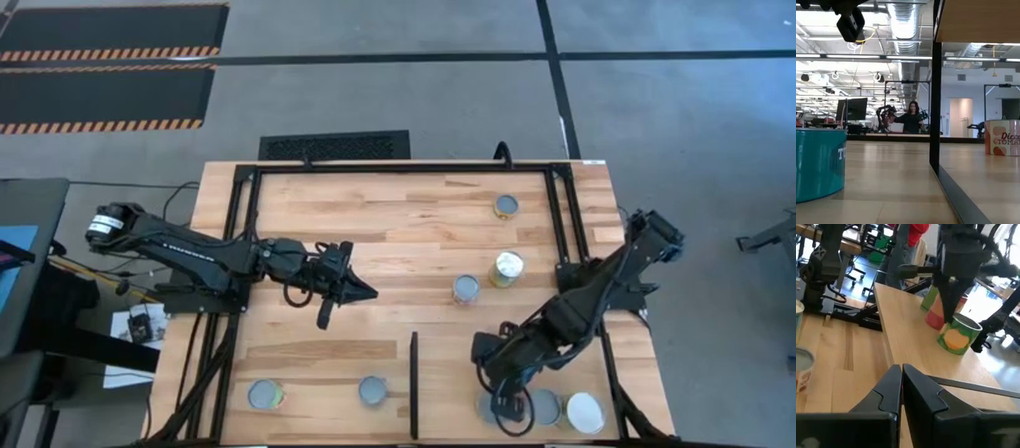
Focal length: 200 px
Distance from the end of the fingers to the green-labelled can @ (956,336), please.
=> 11.3 inches
